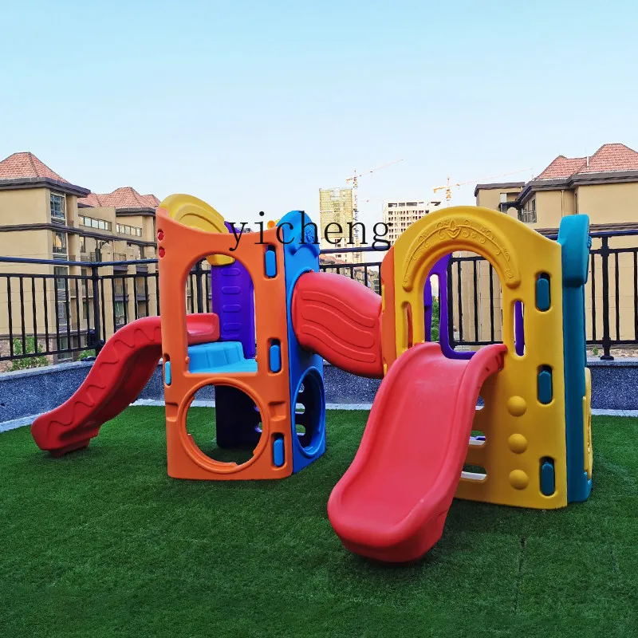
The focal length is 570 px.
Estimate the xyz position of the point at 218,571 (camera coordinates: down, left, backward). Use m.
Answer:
(1.11, 0.45, -2.51)

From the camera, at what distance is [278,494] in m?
3.64

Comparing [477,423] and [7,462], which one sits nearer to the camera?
[477,423]

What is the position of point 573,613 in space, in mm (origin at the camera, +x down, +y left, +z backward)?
(1053, -908, -2033)

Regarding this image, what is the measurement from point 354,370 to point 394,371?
920mm

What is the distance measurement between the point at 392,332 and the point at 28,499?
2.61 m

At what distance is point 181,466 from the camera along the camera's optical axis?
4.11 metres

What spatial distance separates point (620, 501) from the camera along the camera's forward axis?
324 centimetres

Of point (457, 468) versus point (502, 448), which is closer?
point (457, 468)

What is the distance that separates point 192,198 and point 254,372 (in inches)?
66.8

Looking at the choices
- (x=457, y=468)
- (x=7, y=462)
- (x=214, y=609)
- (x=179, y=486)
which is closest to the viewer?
(x=214, y=609)

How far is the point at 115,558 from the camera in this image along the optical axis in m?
2.70

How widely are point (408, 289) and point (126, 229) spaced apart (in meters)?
60.8

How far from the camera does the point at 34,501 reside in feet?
11.9

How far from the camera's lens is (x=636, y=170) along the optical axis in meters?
42.8

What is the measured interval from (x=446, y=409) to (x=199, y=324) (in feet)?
8.56

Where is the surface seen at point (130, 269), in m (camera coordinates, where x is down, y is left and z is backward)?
(-4.63, 17.82, -53.75)

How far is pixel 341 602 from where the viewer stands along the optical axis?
7.13 ft

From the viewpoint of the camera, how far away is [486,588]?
2.26 metres

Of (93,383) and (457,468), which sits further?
(93,383)

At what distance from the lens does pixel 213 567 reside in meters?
2.56

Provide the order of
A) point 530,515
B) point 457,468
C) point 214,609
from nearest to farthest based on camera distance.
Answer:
point 214,609
point 457,468
point 530,515

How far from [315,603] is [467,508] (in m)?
1.40
